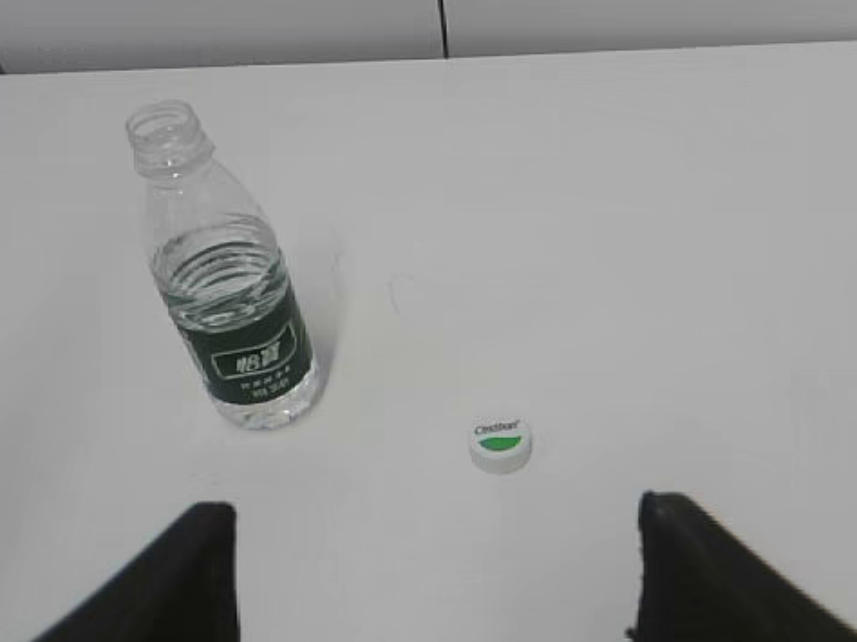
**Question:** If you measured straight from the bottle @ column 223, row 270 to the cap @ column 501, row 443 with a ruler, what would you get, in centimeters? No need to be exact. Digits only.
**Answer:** 15

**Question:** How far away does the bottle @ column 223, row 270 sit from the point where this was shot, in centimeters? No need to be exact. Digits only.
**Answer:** 39

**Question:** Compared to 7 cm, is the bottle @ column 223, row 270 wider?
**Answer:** no

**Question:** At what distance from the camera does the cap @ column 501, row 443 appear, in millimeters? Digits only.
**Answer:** 433

